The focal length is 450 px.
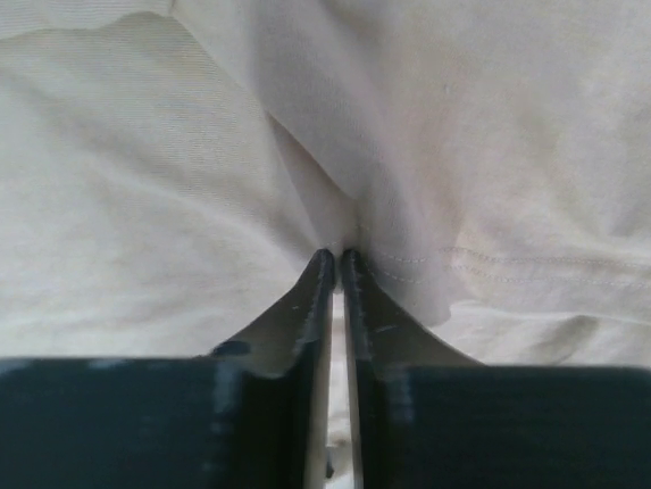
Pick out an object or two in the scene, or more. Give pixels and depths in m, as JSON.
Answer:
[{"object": "tan t-shirt", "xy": [139, 184], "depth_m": 0.171}]

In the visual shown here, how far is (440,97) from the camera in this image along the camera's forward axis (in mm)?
160

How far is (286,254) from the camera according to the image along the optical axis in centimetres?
18.0

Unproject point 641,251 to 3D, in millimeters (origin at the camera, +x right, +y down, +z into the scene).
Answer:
(141, 3, 190)

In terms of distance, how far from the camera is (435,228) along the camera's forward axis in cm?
18.2

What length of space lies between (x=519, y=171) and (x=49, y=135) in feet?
0.605

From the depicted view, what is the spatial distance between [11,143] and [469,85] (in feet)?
0.563

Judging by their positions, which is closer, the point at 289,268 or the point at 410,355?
the point at 410,355

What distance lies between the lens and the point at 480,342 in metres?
0.208

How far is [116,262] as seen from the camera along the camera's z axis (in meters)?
0.186

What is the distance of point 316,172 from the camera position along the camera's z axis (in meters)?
0.165

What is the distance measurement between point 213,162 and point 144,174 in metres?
0.028

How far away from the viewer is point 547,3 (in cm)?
14.5

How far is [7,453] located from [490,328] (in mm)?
205

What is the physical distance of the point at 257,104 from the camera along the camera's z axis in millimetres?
158

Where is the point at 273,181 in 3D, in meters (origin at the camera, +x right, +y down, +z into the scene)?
(-0.020, -0.025, 0.167)

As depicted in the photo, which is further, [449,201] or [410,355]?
[449,201]

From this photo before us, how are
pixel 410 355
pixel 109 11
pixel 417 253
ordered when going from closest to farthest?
pixel 410 355 < pixel 109 11 < pixel 417 253
